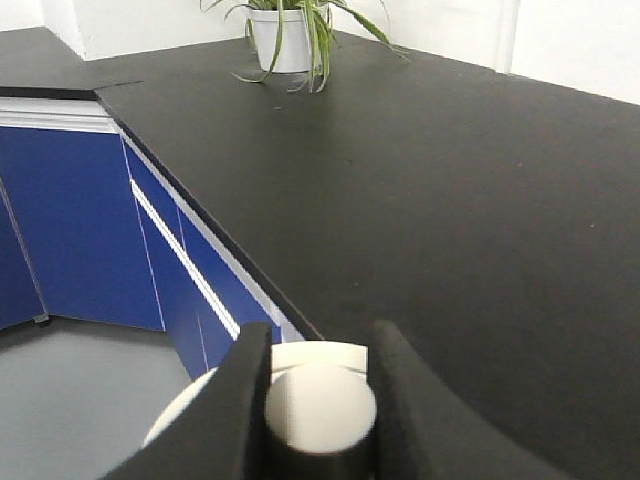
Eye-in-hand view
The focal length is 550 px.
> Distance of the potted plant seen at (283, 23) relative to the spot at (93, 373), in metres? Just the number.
1.040
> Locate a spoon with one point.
No spoon in this image
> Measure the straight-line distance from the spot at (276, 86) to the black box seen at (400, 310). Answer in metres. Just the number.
No black box in this image
